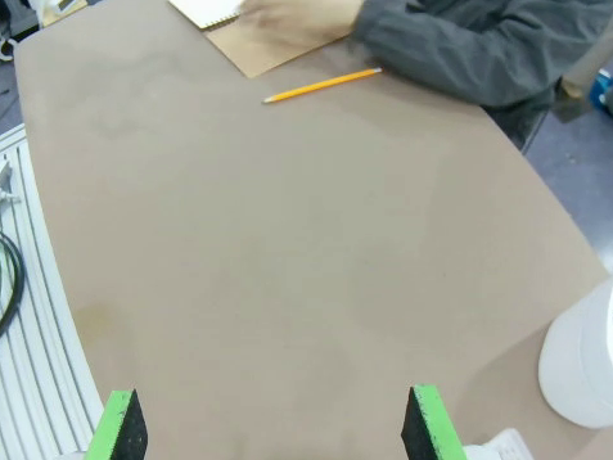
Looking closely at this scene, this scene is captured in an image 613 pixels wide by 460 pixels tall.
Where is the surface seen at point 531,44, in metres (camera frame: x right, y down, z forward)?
(0.296, -0.248, 0.533)

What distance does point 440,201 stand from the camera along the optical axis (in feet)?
1.79

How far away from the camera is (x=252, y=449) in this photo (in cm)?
40.9

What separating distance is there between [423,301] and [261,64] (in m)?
0.40

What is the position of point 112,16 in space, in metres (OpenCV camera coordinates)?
(-0.336, -0.386, 0.719)

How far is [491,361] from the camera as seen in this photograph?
0.45 metres

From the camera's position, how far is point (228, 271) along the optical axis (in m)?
0.50

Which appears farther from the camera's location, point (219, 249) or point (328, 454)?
point (219, 249)

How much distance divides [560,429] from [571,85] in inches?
75.12

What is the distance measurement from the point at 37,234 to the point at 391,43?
0.61 meters

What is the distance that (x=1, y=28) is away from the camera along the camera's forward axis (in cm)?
186.0

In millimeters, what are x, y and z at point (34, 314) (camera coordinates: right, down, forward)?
(-410, 121, 612)

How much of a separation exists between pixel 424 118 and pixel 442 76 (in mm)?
63

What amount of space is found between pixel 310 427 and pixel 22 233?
0.58m

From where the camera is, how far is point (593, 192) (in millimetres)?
1665

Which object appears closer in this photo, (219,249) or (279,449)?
(279,449)

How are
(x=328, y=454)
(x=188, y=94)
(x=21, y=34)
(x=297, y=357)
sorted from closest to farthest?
(x=328, y=454), (x=297, y=357), (x=188, y=94), (x=21, y=34)

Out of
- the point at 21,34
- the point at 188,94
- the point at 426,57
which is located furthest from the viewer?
the point at 21,34

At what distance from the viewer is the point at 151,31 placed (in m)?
0.69

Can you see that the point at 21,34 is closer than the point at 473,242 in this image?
No

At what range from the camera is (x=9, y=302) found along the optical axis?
60.5 centimetres

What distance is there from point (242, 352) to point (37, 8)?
6.125 feet

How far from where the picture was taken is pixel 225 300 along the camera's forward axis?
1.578 feet
